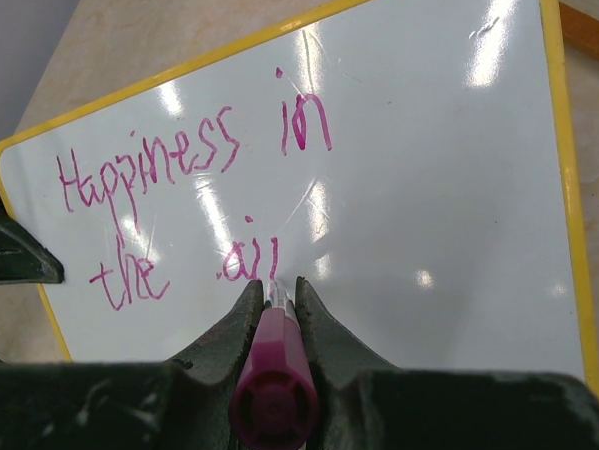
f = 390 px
The z-distance from the camera to the surface at (440, 263) is 183 millimetres.
Between the surface at (442, 52) and the surface at (38, 276), the greater distance from the camera belongs to the surface at (38, 276).
From the viewpoint of this photo, the surface at (395, 119) is 176 millimetres away.
Between the surface at (194, 217) and the surface at (274, 111), the one lying at greater depth is the surface at (194, 217).
The surface at (456, 66) is at a depth of 163 millimetres.
